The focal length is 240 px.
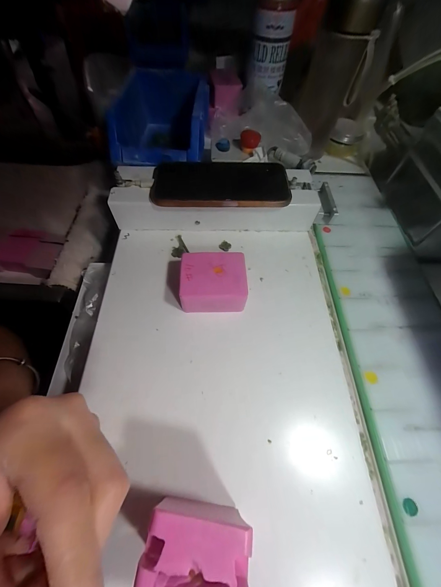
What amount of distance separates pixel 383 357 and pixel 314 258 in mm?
137

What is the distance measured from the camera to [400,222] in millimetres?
337

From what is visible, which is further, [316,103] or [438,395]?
[316,103]

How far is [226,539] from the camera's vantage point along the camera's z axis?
0.416 ft

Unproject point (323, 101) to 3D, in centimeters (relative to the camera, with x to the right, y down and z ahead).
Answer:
(17.0, -31.9, 39.8)

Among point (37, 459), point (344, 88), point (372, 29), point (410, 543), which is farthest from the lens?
point (344, 88)

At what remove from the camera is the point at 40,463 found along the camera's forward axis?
0.09 m

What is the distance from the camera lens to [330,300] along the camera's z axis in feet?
0.92

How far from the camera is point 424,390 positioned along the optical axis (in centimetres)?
22.5

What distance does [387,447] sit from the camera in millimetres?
205

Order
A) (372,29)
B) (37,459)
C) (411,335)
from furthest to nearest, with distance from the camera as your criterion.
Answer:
(372,29) → (411,335) → (37,459)

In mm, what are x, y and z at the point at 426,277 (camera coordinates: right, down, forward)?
(259, -20, 301)

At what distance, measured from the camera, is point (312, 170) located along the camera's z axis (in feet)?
1.17

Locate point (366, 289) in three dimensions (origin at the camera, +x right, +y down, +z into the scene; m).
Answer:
(0.169, -0.005, 0.278)

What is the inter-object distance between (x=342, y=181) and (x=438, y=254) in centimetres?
16.8

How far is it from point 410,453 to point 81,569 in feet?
0.80

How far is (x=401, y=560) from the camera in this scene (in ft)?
0.57

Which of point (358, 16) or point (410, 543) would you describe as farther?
point (358, 16)

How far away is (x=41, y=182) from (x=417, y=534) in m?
0.82

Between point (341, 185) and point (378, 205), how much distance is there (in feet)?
0.20

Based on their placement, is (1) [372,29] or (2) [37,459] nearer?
(2) [37,459]

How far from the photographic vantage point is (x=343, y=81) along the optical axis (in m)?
0.35

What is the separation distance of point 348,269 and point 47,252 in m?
0.45
